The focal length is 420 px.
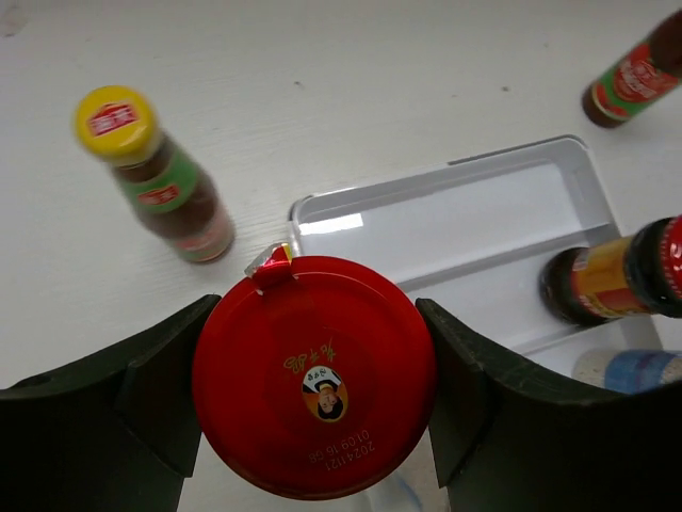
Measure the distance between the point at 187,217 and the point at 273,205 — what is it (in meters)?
0.128

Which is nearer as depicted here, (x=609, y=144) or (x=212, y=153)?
(x=212, y=153)

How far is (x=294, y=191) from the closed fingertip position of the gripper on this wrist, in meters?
0.238

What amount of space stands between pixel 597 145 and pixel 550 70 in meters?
0.091

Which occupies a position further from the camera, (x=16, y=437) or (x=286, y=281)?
(x=286, y=281)

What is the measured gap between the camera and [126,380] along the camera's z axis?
3.30 inches

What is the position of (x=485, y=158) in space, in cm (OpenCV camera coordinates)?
(12.9, -8.6, 35.3)

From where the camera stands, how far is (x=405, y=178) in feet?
1.106

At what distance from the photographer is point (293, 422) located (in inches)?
4.24

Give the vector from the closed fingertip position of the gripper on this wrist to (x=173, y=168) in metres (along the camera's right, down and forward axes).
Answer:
(-0.075, -0.063, 0.059)

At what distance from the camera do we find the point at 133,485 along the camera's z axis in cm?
8.7

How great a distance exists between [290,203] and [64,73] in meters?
0.237

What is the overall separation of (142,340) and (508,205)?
1.175 ft

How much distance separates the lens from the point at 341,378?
10.9cm

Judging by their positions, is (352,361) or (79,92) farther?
(79,92)

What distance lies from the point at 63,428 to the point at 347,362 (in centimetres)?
6.4

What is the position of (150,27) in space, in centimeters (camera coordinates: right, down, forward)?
(-17.2, -22.0, 39.1)

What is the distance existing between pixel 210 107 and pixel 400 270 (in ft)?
0.743

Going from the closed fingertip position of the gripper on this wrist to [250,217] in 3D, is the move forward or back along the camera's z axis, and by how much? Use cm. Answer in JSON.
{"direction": "forward", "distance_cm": 21.5}

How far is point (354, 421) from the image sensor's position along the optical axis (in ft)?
0.357

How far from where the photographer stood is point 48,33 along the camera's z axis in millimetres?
379

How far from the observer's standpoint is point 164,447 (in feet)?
0.334

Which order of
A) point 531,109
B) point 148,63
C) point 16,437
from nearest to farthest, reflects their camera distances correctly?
point 16,437
point 148,63
point 531,109

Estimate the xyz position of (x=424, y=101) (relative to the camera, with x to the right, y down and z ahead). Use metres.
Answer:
(0.089, -0.154, 0.405)

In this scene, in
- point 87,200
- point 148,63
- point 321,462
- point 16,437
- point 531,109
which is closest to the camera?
point 16,437

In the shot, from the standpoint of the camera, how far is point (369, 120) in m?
0.395

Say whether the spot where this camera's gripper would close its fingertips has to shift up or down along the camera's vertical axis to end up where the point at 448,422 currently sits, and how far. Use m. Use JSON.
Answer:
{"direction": "down", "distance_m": 0.024}
